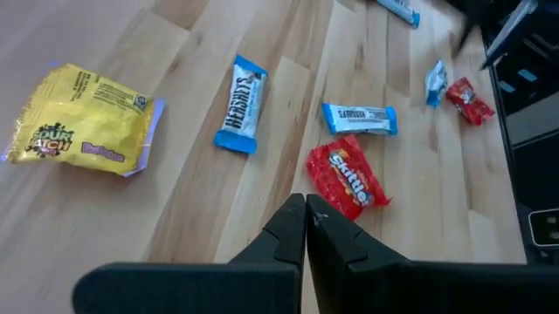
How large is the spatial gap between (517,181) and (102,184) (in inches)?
19.42

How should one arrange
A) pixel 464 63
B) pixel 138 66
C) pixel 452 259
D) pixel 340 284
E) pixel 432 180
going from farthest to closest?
1. pixel 464 63
2. pixel 432 180
3. pixel 452 259
4. pixel 138 66
5. pixel 340 284

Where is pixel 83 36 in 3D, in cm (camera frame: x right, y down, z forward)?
(-15.3, -9.5, 21.6)

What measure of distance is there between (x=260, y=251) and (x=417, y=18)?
1.664 feet

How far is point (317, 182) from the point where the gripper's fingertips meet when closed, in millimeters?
139

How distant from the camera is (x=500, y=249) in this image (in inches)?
12.76

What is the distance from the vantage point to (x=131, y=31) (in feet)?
0.77

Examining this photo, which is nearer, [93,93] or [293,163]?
[93,93]

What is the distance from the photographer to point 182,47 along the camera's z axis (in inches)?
9.81

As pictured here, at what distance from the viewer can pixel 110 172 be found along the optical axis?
7.42 inches

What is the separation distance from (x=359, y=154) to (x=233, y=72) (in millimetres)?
144

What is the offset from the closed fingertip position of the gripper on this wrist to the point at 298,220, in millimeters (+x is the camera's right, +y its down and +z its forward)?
(-5, -2, -30)

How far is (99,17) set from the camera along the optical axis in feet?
0.74

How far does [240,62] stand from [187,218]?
0.481ft

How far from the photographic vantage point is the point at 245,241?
0.684ft

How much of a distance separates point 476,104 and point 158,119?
0.43 meters

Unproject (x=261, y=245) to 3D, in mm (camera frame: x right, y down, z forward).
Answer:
(-5, 20, 65)

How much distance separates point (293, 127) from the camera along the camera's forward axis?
0.876ft

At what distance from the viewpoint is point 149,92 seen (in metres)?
0.22

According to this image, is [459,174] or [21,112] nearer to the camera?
[21,112]

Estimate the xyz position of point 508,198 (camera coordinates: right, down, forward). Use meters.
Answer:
(0.302, 0.052, 0.372)

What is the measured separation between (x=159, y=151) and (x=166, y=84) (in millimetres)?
60

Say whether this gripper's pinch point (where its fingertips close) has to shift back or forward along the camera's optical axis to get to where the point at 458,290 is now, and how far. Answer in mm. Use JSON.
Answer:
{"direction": "back", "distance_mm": 74}

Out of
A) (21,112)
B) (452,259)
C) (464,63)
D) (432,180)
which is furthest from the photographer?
(464,63)

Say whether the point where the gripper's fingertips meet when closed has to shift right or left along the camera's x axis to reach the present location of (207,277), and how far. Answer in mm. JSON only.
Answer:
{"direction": "left", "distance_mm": 19}

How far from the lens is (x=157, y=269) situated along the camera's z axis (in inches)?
1.34

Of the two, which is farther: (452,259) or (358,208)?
(452,259)
